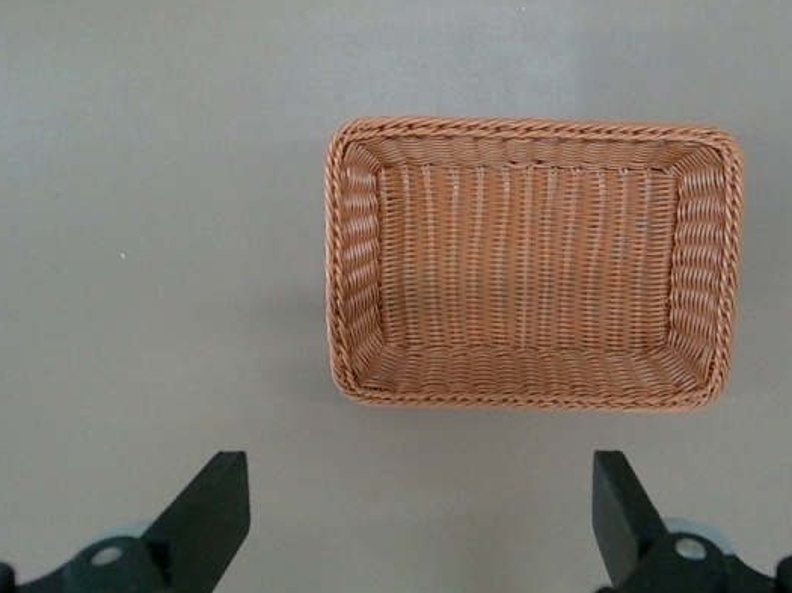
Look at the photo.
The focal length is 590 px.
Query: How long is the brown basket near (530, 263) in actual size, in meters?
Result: My estimate is 0.34 meters.
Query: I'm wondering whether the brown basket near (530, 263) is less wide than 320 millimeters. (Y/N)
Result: Y
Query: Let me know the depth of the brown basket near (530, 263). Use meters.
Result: Approximately 0.54 meters.
